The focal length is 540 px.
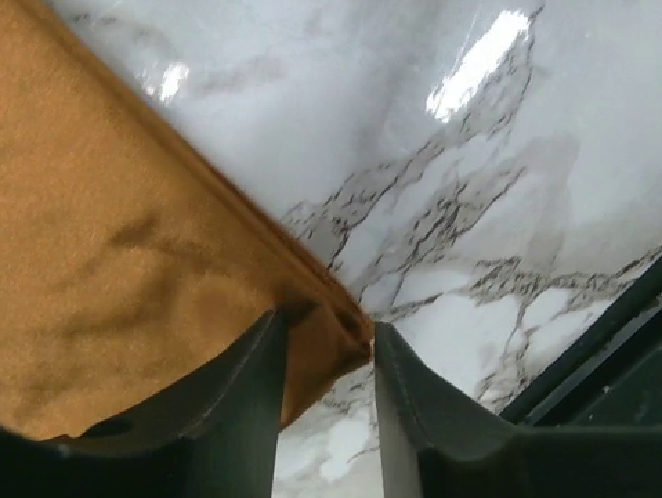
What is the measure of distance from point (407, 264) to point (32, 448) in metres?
0.129

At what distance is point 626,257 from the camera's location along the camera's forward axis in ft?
0.539

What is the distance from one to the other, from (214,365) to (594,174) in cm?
11.9

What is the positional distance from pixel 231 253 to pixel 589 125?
0.350ft

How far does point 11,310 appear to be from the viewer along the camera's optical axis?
155mm

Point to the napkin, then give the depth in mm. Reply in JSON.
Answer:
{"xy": [69, 248], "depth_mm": 150}

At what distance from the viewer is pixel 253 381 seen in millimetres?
105

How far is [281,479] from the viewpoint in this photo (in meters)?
0.186

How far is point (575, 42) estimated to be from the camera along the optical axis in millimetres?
142

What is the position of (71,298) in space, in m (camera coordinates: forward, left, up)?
(0.155, 0.074, -0.014)

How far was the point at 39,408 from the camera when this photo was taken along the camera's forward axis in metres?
0.167

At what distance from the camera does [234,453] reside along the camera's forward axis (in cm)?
9.0

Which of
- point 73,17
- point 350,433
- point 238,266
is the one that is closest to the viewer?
point 73,17

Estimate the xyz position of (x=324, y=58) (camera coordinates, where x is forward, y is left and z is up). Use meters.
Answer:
(0.140, 0.002, 0.048)

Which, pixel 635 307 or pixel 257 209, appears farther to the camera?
pixel 635 307

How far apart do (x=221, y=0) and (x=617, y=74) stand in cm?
10.6

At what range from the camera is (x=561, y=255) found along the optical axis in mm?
163

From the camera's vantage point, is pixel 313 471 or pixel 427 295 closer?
pixel 427 295
